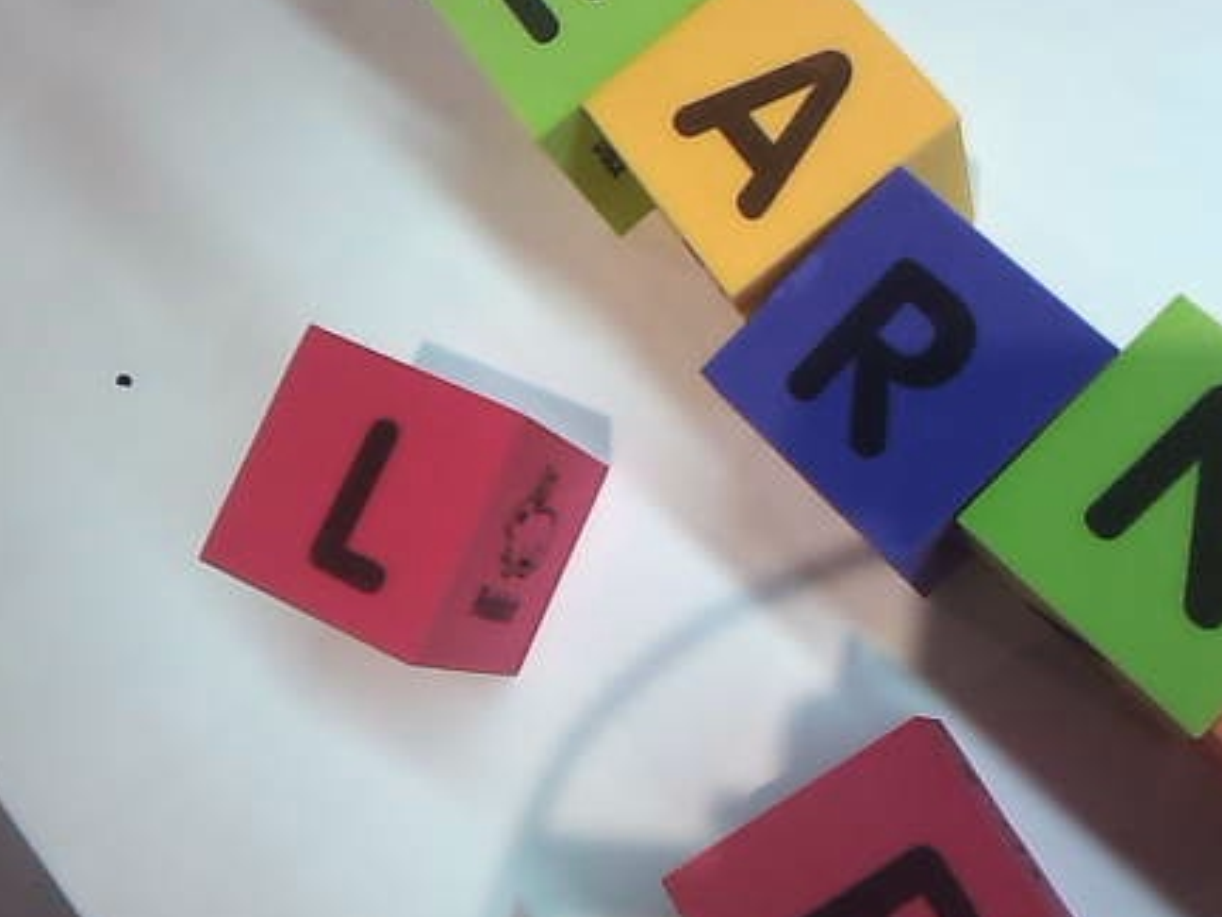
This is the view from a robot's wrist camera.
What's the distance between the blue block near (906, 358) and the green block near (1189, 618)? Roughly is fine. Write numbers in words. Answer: sixty-one millimetres
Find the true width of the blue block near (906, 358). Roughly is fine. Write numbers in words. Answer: forty-nine millimetres
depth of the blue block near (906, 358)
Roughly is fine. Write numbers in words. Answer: two hundred fifteen millimetres
